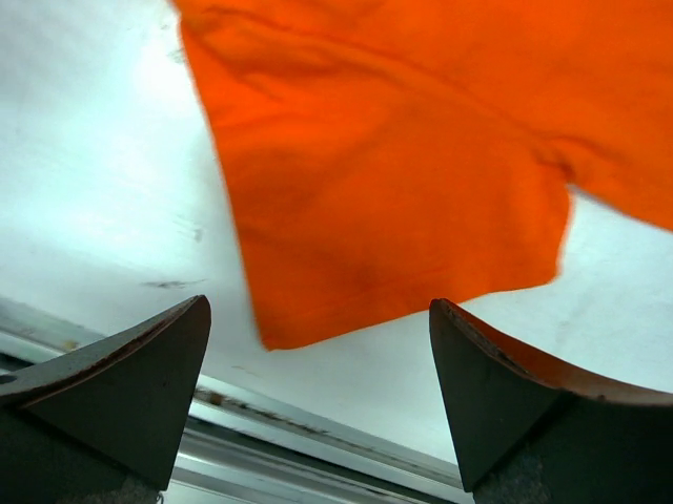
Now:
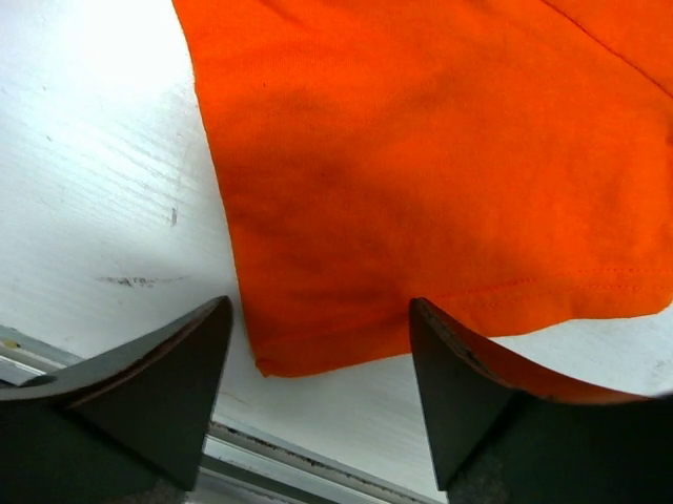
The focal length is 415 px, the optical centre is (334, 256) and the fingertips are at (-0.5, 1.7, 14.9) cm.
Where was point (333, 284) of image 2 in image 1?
[315, 275]
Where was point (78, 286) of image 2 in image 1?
[128, 290]
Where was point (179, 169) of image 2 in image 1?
[202, 203]
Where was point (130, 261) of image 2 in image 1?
[167, 270]
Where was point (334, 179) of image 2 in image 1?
[311, 201]
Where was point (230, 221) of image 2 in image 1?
[240, 234]
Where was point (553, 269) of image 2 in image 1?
[472, 256]
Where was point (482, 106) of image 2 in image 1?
[406, 147]
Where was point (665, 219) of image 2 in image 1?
[542, 216]
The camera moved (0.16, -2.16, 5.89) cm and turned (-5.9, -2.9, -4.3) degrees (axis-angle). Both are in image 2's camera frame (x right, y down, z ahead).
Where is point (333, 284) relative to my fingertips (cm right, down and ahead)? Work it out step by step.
In image 1: (315, 275)
Lens distortion: small
Without the rotation = (315, 275) rotated by (5.9, 2.9, 4.3) degrees = (336, 232)
Parallax in y = 232 - 284 = -52 px
Pixels from centre = 232 - 256 = -24 px
Depth = (focal length * move down - pixels from centre * move ahead) / parallax = (415 * (-2.16) - (-24) * 5.89) / (-52) = (-896.4 - (-141.36)) / (-52) = -755.04 / (-52) = 14.5 cm
Right of the camera = (x - centre x) * depth / focal length = (333 - 334) * 14.5 / 415 = 0.0 cm
Down from the camera = (y - centre y) * depth / focal length = (284 - 256) * 14.5 / 415 = 1.0 cm
Offset = (right, down, depth) - fingertips = (0.0, 1.0, 14.5) - (-0.5, 1.7, 14.9) = (0.5, -0.7, -0.4) cm
Between the fingers? yes
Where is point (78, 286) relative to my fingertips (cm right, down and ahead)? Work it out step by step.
In image 1: (128, 290)
Lens distortion: small
Without the rotation = (128, 290) rotated by (5.9, 2.9, 4.3) degrees = (153, 233)
Parallax in x = 153 - 78 = 75 px
Pixels from centre = 153 - 334 = -181 px
Depth = (focal length * move right - pixels from centre * move ahead) / parallax = (415 * 0.16 - (-181) * 5.89) / 75 = (66.4 - (-1066.09)) / 75 = 1132.49 / 75 = 15.1 cm
Right of the camera = (x - centre x) * depth / focal length = (78 - 334) * 15.1 / 415 = -9.3 cm
Down from the camera = (y - centre y) * depth / focal length = (286 - 256) * 15.1 / 415 = 1.1 cm
Offset = (right, down, depth) - fingertips = (-9.3, 1.1, 15.1) - (-0.5, 1.7, 14.9) = (-8.8, -0.6, 0.2) cm
Between the fingers? no
